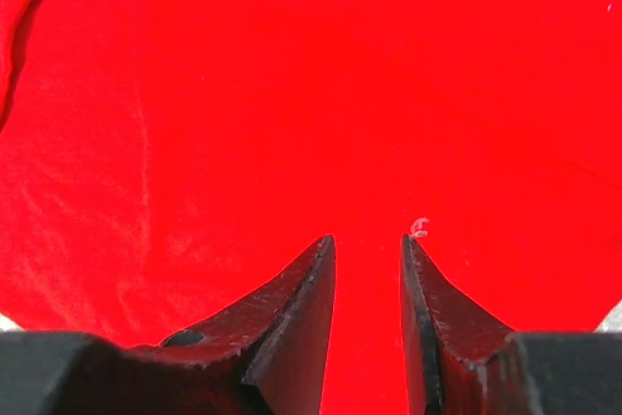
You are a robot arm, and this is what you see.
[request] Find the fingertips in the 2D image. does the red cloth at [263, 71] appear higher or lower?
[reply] Higher.
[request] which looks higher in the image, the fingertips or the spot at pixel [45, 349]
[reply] The fingertips.
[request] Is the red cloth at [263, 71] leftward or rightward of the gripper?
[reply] Left.
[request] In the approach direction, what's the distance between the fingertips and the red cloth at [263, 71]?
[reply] 0.119 metres.
